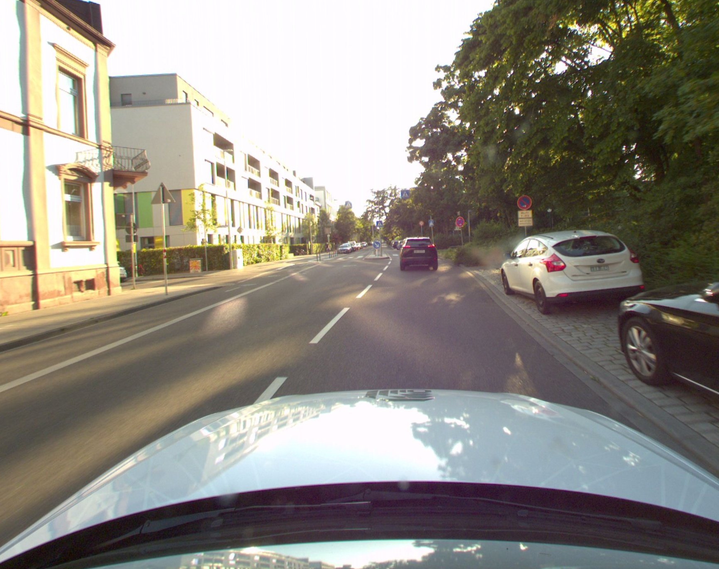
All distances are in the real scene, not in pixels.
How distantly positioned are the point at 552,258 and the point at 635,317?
3.30 meters

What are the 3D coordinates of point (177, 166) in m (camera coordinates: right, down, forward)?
(-15.08, -9.86, 34.37)

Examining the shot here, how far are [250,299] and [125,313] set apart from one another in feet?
10.3

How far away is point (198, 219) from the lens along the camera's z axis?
102ft

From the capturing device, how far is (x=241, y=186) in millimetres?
45696

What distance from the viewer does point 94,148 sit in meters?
15.0

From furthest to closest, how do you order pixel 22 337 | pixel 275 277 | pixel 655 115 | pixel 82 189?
pixel 275 277 > pixel 82 189 > pixel 22 337 > pixel 655 115

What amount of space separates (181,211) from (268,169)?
26671 millimetres

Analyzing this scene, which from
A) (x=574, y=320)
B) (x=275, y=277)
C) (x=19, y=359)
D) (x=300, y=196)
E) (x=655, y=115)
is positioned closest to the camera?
(x=655, y=115)

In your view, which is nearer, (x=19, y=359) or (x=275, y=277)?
(x=19, y=359)

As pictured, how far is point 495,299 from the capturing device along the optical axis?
9.48 m

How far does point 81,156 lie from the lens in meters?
14.3

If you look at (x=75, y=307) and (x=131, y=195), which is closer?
(x=75, y=307)

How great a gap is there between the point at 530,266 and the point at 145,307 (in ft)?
34.5

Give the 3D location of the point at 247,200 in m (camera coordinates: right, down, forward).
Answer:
(-12.80, -9.77, 47.68)

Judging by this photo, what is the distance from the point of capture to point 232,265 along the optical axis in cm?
3050

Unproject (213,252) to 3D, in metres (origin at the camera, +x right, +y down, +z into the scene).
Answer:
(-10.41, -2.42, 30.28)

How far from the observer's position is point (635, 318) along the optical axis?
387cm

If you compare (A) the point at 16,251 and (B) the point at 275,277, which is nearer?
(A) the point at 16,251

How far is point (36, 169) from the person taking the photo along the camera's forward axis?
12522mm

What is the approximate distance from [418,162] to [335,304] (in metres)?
19.0

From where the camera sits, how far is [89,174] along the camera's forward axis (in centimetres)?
1455

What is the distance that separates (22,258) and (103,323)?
440 centimetres
